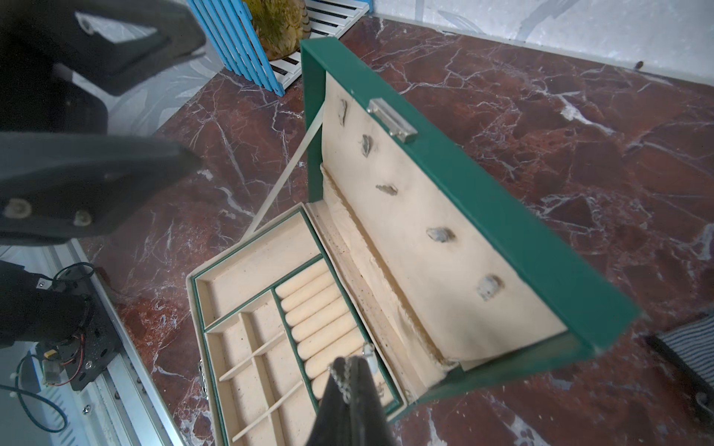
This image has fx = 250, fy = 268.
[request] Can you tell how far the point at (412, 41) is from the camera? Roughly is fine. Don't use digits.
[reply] four hundred eighty-one millimetres
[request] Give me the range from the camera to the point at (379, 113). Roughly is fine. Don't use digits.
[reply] one hundred thirty-one millimetres
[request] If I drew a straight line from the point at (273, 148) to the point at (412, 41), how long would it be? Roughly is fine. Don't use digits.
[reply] three hundred twenty-eight millimetres
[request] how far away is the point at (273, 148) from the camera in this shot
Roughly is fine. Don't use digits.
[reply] four hundred forty-nine millimetres
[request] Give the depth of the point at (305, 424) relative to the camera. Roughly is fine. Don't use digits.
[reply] two hundred thirty millimetres
